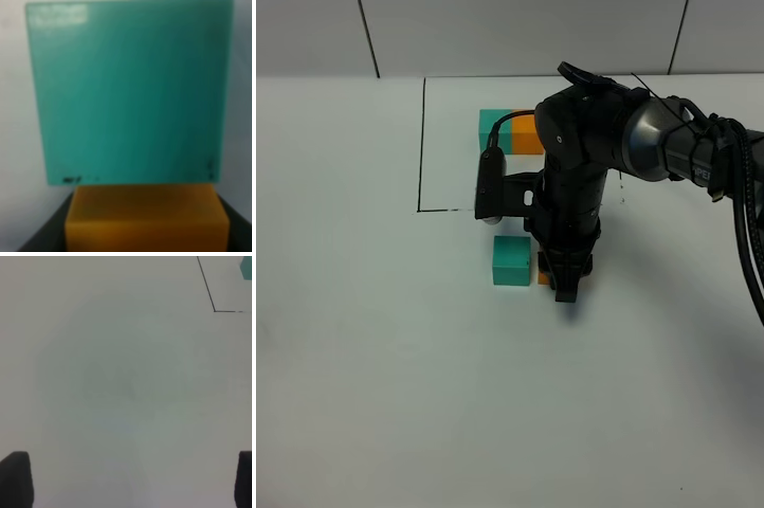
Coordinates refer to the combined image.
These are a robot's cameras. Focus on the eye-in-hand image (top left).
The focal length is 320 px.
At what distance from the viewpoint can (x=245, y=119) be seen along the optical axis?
0.118 m

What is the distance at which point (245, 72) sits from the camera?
113mm

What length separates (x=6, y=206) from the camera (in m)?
0.125

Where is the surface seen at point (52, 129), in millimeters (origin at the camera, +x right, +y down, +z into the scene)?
(-19, 1, 81)

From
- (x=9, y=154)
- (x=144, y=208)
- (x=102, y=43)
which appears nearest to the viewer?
(x=102, y=43)

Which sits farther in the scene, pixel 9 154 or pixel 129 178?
pixel 9 154

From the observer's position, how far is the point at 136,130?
3.17 inches

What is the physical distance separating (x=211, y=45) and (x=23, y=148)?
0.075 m

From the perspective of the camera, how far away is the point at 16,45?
4.21 inches

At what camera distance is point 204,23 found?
0.073m

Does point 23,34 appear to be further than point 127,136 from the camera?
Yes

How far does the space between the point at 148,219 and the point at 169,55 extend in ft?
0.155

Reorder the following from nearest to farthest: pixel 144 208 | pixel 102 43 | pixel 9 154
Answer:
pixel 102 43 < pixel 144 208 < pixel 9 154

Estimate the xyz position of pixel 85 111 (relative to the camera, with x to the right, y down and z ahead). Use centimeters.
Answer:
(-1.0, -0.4, 7.9)

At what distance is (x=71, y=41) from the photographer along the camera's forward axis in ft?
0.244

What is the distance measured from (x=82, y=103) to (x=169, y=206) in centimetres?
4.3

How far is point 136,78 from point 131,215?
4.1 cm

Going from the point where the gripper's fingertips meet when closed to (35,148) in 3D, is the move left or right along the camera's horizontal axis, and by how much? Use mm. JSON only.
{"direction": "left", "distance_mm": 36}

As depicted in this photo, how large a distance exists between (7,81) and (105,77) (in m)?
0.047

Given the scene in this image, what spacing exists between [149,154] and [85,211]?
0.094 ft

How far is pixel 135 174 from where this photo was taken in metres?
0.085

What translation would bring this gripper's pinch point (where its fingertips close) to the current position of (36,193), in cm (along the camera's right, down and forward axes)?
(-3.7, -0.4, 0.3)

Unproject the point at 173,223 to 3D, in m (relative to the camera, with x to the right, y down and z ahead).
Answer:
(0.014, 0.028, 0.093)

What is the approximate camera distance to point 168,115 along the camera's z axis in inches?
3.15

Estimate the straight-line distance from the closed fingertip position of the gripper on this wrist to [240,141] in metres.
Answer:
0.047
